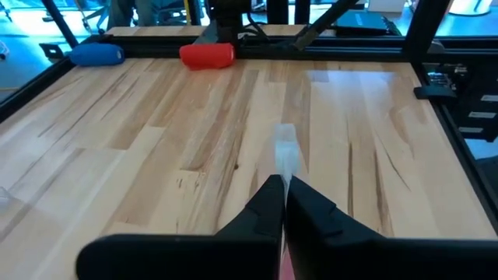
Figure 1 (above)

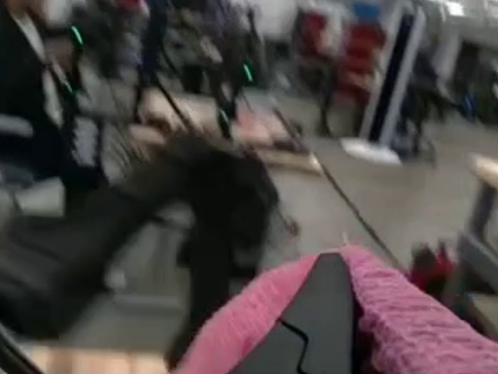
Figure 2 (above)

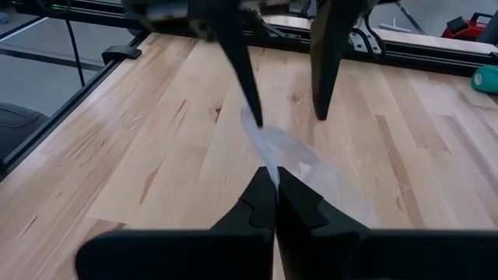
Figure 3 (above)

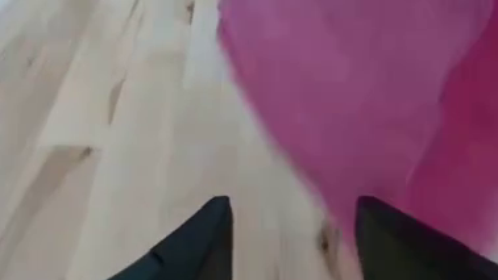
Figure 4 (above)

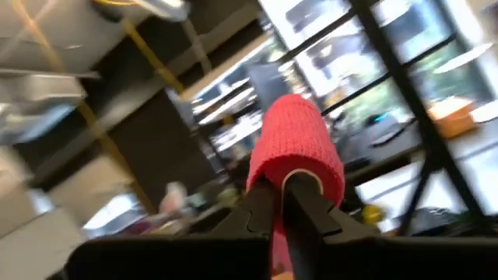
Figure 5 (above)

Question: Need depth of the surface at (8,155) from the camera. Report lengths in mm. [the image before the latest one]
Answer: 268

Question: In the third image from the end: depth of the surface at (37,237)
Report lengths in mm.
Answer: 210

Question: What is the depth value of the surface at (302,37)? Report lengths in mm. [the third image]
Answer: 507

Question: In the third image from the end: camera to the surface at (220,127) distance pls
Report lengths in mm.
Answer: 323

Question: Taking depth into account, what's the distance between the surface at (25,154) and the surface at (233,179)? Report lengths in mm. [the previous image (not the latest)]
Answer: 133

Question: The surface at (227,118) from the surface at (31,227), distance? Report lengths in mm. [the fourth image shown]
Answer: 139

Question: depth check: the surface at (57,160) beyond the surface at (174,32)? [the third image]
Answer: Nope

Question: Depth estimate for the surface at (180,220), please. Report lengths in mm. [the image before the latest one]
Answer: 243

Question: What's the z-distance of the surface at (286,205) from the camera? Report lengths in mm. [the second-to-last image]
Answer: 253

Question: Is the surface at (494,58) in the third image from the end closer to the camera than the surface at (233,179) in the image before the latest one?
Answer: Nope

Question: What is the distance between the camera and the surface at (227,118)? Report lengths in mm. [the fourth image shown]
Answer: 300

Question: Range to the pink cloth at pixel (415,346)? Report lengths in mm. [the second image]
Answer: 64

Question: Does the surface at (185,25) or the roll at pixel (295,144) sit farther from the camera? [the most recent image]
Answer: surface at (185,25)

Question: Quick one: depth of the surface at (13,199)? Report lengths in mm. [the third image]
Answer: 232

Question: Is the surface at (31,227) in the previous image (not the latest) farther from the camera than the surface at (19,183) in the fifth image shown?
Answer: Nope

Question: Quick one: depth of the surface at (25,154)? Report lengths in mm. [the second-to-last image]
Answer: 270

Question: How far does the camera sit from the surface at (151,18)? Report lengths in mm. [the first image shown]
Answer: 2198

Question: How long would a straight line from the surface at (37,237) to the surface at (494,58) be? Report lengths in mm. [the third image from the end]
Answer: 768

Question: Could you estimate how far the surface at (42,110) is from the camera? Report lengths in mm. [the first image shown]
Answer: 475

